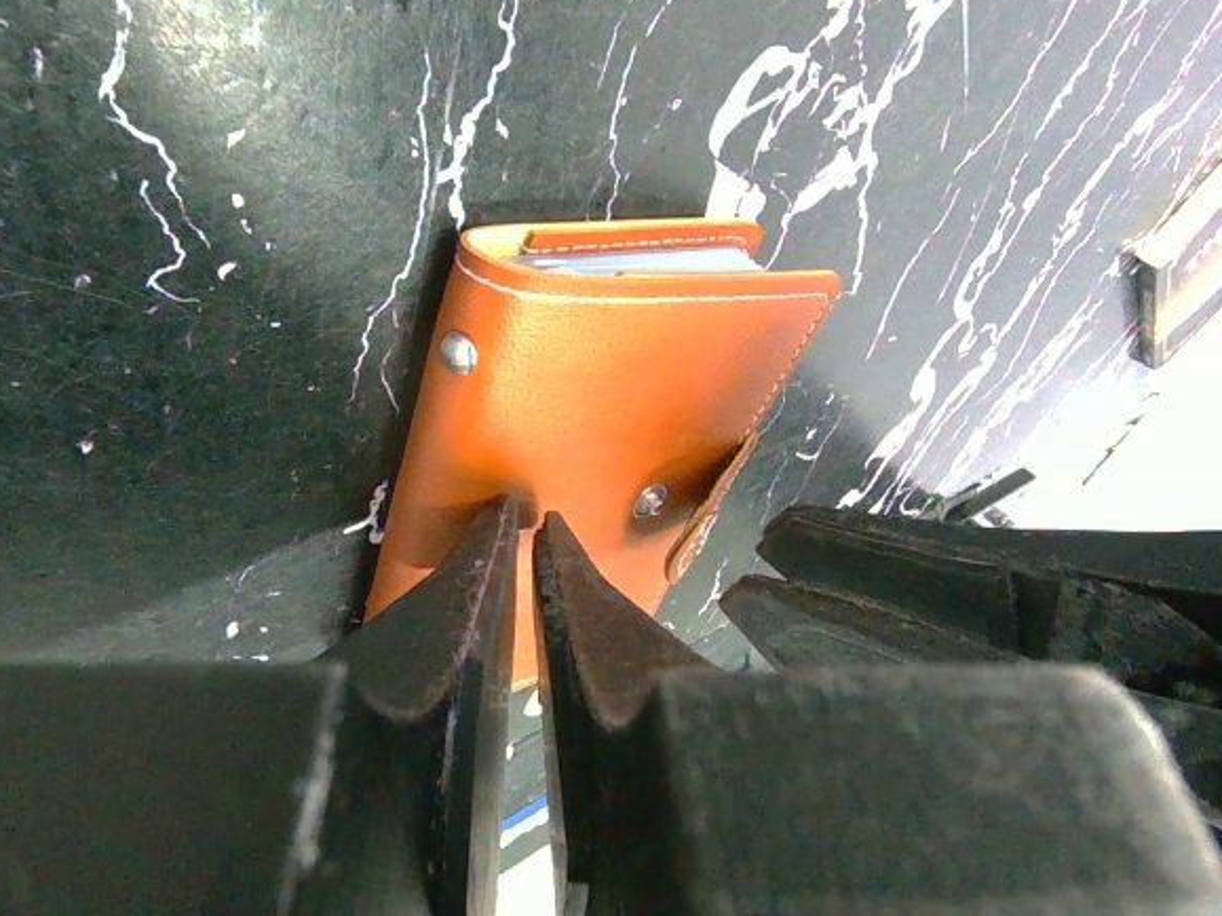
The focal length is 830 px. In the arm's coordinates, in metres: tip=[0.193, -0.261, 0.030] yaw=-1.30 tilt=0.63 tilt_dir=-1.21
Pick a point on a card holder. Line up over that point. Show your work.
Card holder: pixel (604, 399)
Spot straight below the gripper: (475, 467)
Error right in the picture: about 0.016 m
Error up in the picture: about 0.023 m
Picture right, in the arm's axes = (cos(yaw), sin(yaw)) = (cos(-1.30), sin(-1.30)) = (0.267, -0.964)
Picture up, in the arm's axes = (-sin(yaw), cos(yaw)) = (0.964, 0.267)
Move = error right * picture right + error up * picture up = 0.016 * (0.267, -0.964) + 0.023 * (0.964, 0.267) = (0.026, -0.009) m
Target = tip + move = (0.193, -0.261) + (0.026, -0.009) = (0.219, -0.270) m
Length of the move = sqrt(0.026^2 + (-0.009)^2) = 0.028 m
Lined up to begin with (within 0.02 m)? 0.028 >= 0.02, so no
